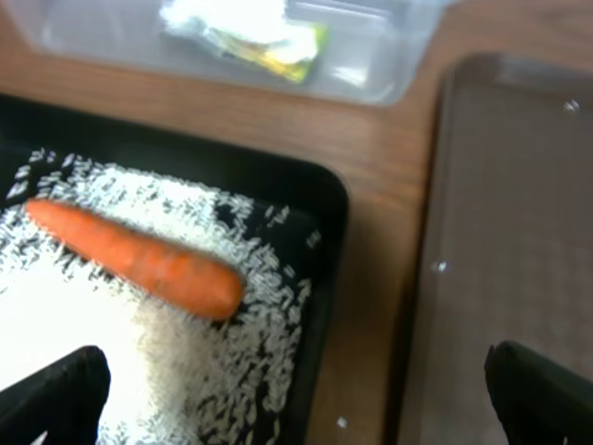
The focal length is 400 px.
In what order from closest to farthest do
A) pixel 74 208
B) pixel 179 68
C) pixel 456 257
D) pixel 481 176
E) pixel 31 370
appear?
pixel 31 370 < pixel 74 208 < pixel 456 257 < pixel 481 176 < pixel 179 68

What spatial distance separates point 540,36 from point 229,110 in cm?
30.0

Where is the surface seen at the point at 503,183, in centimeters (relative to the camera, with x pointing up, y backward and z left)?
(2.7, -27.9, -14.5)

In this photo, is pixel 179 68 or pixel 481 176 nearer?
pixel 481 176

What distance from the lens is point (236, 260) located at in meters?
0.237

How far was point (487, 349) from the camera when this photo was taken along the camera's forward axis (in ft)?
0.727

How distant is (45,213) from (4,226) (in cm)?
3.4

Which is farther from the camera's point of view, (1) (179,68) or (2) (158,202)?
(1) (179,68)

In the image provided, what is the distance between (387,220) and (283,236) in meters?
0.070

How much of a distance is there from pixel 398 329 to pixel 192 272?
0.119 metres

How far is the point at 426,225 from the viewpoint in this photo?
0.848ft

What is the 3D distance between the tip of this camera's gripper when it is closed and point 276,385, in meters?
0.122

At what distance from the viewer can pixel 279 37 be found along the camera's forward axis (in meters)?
0.261

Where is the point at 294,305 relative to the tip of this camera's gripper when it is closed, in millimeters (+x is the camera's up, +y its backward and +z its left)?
(-13, -132, 0)

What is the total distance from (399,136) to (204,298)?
0.187m

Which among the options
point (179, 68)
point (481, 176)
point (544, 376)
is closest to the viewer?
point (544, 376)

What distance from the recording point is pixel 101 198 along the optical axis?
0.249 m

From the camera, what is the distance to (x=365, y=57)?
0.265 metres

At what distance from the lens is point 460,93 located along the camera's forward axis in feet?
1.049

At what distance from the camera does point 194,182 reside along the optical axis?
0.259 m

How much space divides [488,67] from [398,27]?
0.127m

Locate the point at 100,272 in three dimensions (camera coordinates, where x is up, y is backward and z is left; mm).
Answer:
(-28, -226, 111)

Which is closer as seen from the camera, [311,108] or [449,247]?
[449,247]

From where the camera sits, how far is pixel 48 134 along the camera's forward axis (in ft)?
0.822

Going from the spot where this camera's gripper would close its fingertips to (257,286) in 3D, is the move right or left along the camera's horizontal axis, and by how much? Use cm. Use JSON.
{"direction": "left", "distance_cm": 2.2}

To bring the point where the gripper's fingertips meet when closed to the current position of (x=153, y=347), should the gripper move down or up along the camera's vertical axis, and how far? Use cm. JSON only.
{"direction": "down", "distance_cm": 3.1}

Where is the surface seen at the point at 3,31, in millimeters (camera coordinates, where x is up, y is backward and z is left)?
(153, -321, 236)
